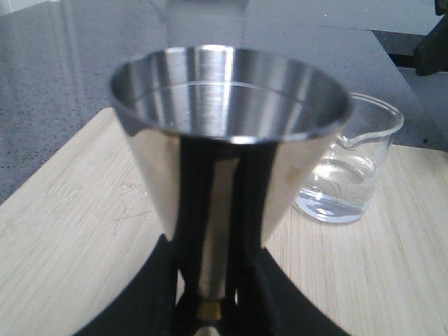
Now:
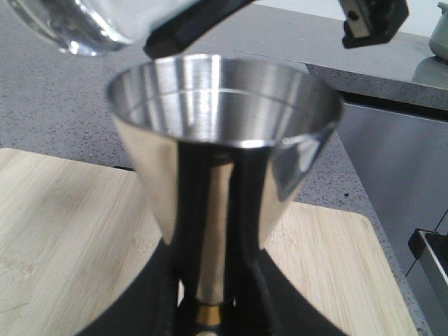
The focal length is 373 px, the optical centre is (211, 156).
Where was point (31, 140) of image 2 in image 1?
hidden
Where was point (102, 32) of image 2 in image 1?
out of view
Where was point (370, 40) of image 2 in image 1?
moved
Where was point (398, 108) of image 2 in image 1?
out of view
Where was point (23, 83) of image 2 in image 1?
[111, 63]
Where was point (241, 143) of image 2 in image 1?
moved
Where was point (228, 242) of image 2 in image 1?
on the gripper
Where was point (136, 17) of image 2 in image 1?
out of view
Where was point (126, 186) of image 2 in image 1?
hidden
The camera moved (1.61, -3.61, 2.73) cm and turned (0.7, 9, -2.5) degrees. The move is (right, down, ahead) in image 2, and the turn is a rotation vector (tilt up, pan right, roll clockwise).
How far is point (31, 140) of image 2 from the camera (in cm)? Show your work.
Match in image 1: hidden, so can't triangulate
Depth by eye ≈ 32.2 cm
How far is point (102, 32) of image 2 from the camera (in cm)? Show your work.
Match in image 1: out of view, so can't triangulate
Depth by eye ≈ 10.2 cm
